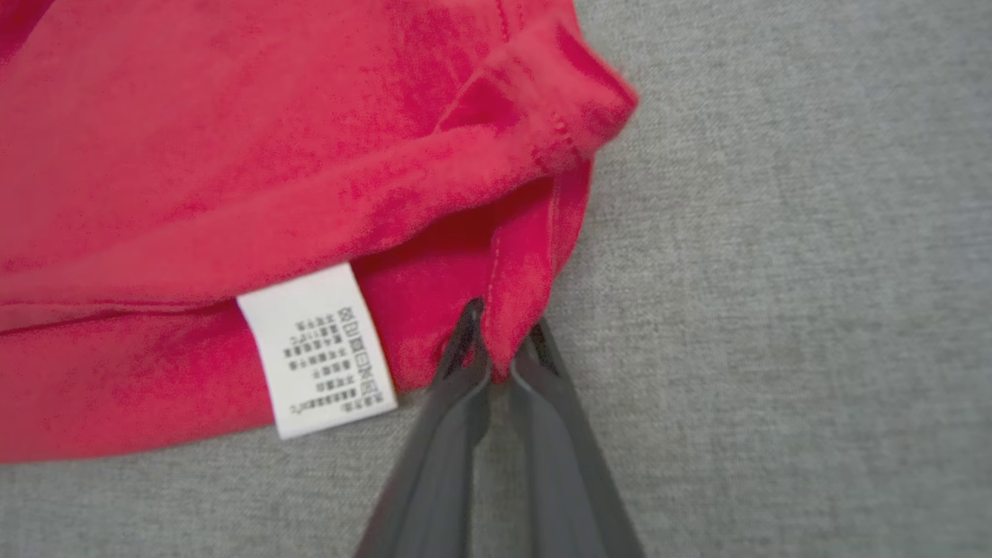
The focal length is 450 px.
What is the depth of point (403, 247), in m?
0.102
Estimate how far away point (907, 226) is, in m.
0.087
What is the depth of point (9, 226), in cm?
13.3
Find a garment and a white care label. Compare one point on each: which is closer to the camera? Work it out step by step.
Garment: at (232, 134), depth ~ 12.9 cm
White care label: at (319, 347), depth ~ 8.6 cm
Depths: 8.6 < 12.9
Answer: white care label
